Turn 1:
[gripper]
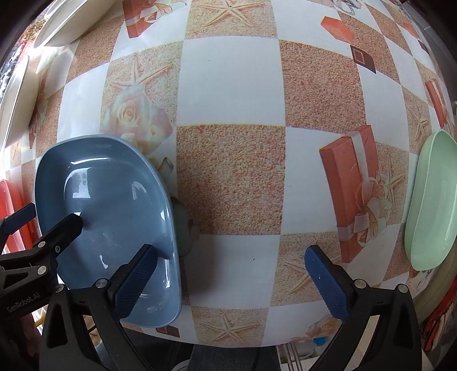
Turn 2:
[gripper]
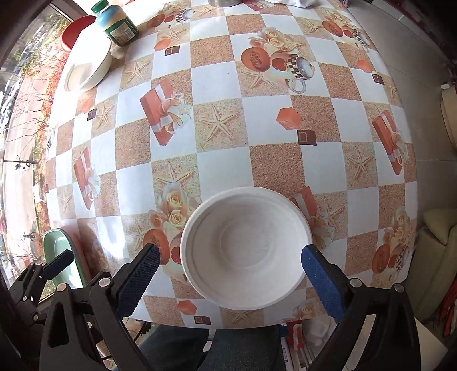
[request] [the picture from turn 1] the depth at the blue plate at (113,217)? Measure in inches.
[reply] ~4.7 inches
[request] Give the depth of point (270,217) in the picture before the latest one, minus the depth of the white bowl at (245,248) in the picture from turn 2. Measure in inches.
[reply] -3.7 inches
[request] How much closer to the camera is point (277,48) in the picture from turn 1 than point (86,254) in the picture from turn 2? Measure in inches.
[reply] 5.8 inches
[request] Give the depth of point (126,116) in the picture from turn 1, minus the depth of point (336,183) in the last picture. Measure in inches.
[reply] -3.8 inches
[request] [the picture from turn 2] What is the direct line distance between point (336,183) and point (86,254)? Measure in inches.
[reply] ~16.9 inches
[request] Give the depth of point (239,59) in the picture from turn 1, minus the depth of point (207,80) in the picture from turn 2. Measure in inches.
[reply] -4.5 inches
